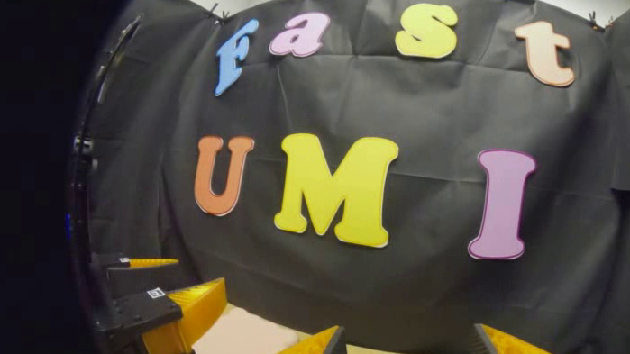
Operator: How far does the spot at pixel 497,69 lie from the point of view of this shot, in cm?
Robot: About 63.9 cm.
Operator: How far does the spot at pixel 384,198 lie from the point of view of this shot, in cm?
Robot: About 69.6 cm.
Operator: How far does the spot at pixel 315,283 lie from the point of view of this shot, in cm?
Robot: About 75.9 cm.
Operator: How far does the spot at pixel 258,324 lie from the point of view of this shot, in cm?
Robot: About 84.0 cm.
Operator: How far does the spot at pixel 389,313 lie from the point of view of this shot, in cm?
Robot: About 66.1 cm.
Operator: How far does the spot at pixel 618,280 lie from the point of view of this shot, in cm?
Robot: About 38.7 cm.
